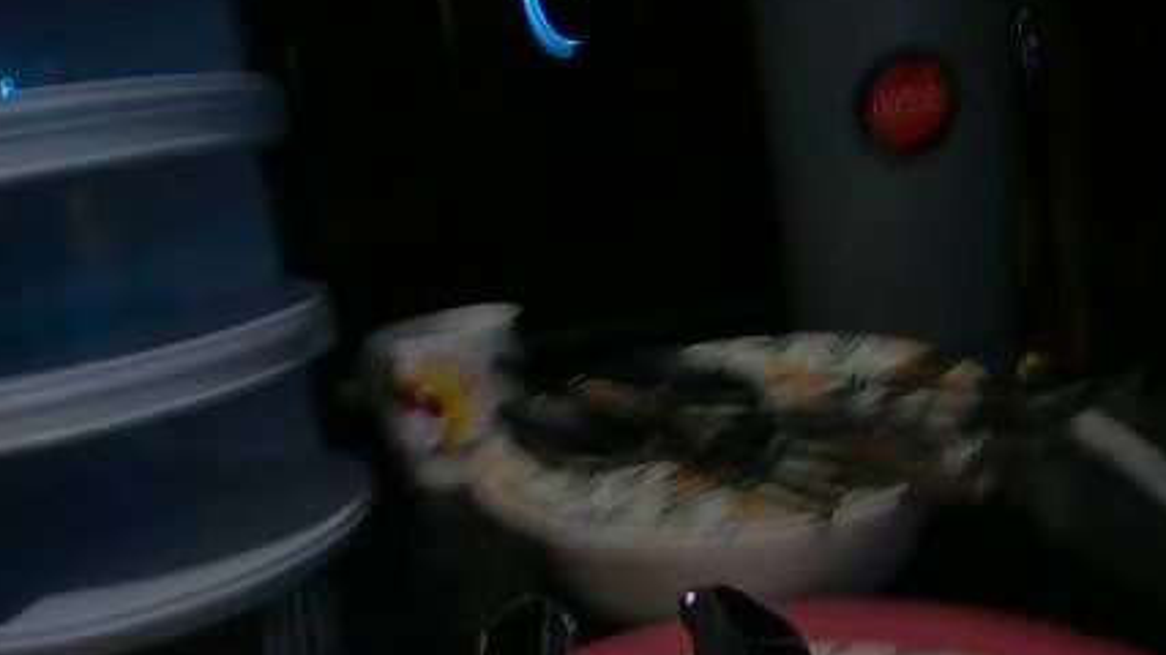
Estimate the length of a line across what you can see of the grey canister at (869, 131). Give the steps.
True span ≈ 10.9 cm
Opposite edges: (770, 133), (1013, 129)
Apparent span = √((1013 − 770)² + (133 − 129)²) = 243 px
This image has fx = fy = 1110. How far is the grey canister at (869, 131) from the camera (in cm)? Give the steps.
Depth = focal length × true span ÷ apparent span = 1110 × 10.9 ÷ 243 = 49.8 cm
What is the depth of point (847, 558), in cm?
32.2
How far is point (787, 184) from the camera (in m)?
0.527
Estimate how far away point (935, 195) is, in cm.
49.4
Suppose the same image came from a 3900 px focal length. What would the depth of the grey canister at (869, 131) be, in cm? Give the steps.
Depth = focal length × true span ÷ apparent span = 3900 × 10.9 ÷ 243 = 174.9 cm
